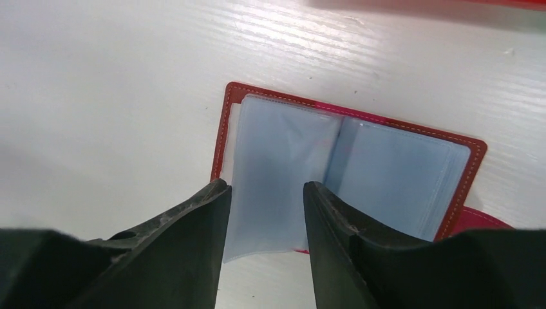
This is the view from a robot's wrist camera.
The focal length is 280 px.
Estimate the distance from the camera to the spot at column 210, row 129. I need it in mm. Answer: 192
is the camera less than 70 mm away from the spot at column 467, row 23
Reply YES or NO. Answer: NO
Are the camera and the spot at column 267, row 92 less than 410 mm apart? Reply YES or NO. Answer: YES
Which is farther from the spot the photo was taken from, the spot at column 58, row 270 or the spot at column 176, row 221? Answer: spot at column 176, row 221
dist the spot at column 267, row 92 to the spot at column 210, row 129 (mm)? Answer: 47
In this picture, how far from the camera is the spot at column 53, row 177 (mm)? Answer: 229
